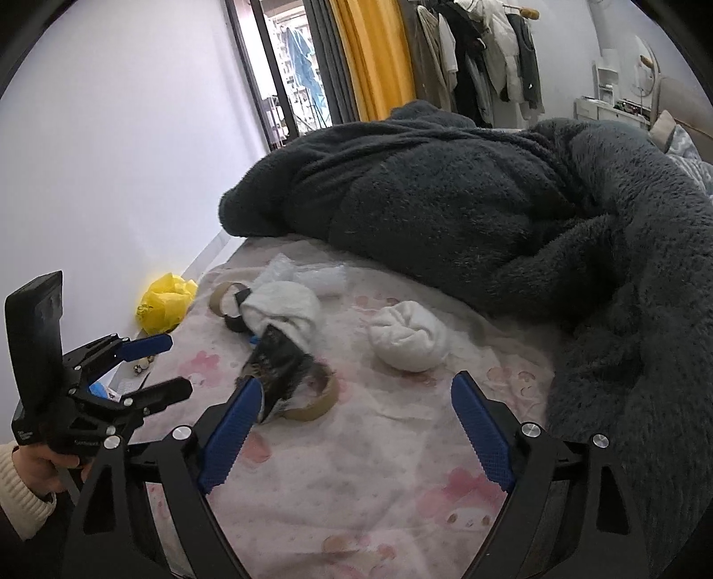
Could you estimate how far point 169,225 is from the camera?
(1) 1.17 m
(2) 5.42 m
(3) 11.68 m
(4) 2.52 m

1

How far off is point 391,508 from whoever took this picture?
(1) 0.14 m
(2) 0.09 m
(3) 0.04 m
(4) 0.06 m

1

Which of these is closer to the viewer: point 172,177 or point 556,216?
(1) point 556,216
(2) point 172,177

1

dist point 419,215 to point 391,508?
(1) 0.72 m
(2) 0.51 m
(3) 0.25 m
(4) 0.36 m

3

